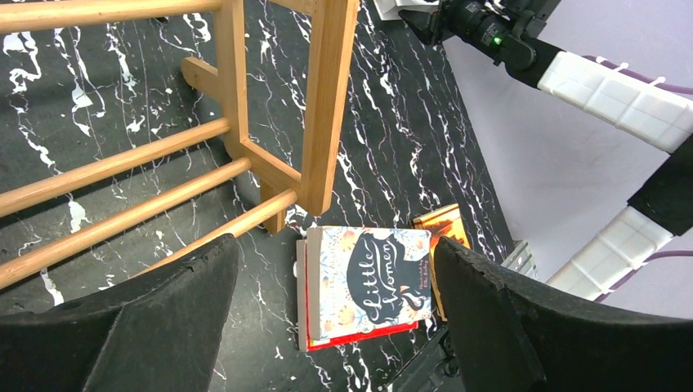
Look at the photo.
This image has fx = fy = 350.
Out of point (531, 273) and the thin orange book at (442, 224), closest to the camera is the thin orange book at (442, 224).
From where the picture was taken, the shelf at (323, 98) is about 26.2 centimetres away.
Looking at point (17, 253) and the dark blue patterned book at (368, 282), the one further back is the dark blue patterned book at (368, 282).
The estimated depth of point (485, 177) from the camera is 76.5 centimetres.
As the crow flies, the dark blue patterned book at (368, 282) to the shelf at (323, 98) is 25.8 centimetres.
